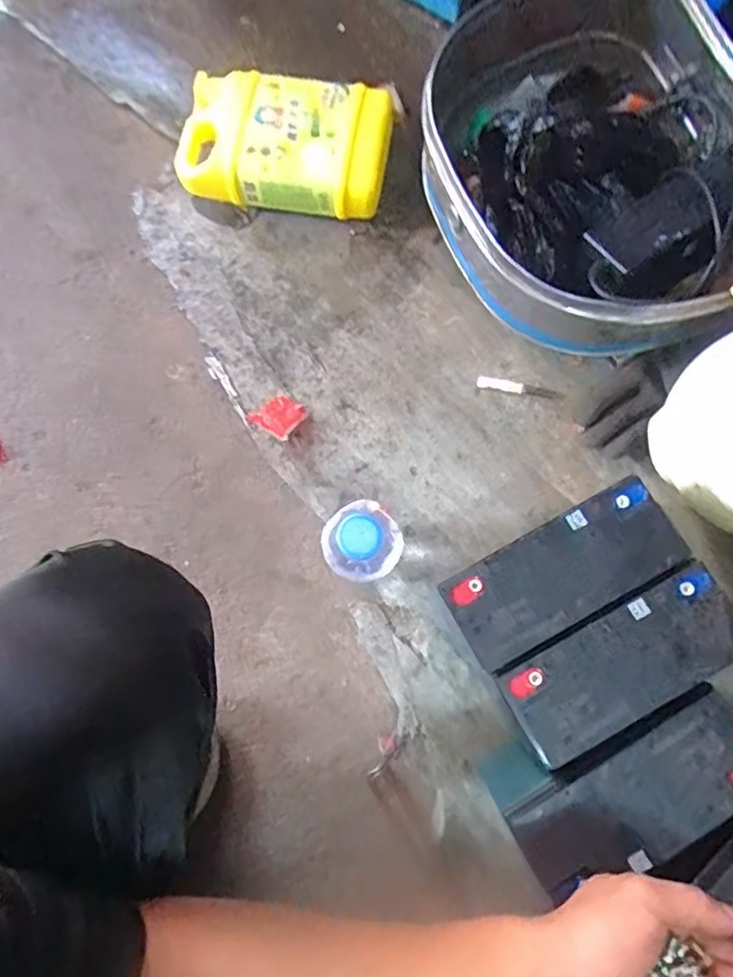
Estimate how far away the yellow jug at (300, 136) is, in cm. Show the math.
Edge pixels: (181, 132), (388, 157)
True span across the line of sight ~ 23.4 cm
Apparent span = sqrt((388 - 181)**2 + (157 - 132)**2) = 209 px
Focal length ~ 600 px
Depth = focal length * true span / apparent span = 600 * 23.4 / 209 = 67.2 cm
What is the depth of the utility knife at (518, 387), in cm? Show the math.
Edge pixels: (476, 381), (561, 395)
True span across the line of sight ~ 9.4 cm
Apparent span = sqrt((561 - 476)**2 + (395 - 381)**2) = 86 px
Depth = focal length * true span / apparent span = 600 * 9.4 / 86 = 65.6 cm
